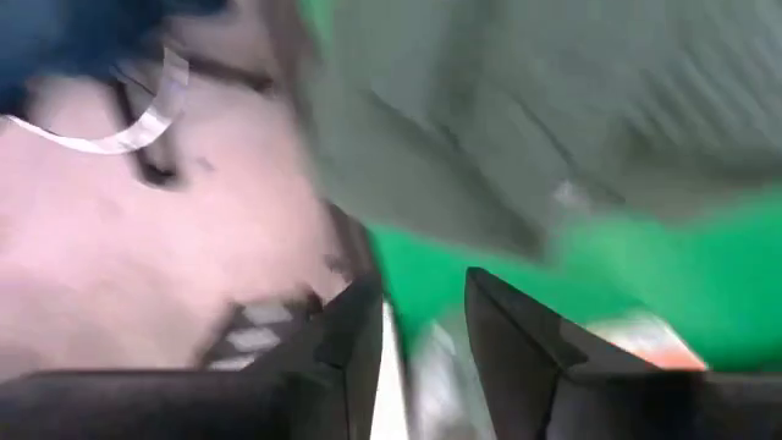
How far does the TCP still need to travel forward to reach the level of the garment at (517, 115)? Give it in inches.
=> About 5.0 in.
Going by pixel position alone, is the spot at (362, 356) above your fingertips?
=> No.
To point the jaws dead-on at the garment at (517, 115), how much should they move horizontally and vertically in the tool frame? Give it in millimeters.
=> 59 mm right, 34 mm up.
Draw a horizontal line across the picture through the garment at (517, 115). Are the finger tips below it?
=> Yes.
